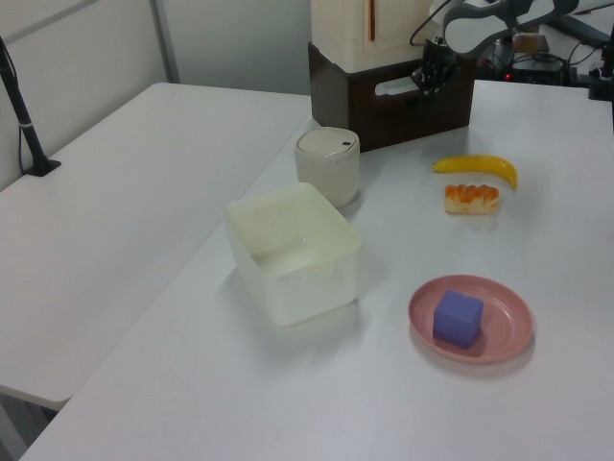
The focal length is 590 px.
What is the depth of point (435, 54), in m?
1.285
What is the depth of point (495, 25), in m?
1.052
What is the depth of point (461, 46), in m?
1.109
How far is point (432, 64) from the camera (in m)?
1.324
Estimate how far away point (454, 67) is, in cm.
136.0
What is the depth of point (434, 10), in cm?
121.7
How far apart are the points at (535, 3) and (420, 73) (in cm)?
37.4
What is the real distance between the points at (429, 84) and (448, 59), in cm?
10.0
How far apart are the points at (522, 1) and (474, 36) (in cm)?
10.6
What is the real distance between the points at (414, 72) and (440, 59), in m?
0.071
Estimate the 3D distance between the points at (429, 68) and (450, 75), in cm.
7.4
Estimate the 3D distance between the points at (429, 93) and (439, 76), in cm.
5.7
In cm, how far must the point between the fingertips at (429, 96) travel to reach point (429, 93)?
2.0
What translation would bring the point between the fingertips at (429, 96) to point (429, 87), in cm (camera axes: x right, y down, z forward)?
-0.8, -1.2, -3.7
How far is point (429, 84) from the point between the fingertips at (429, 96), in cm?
5.0
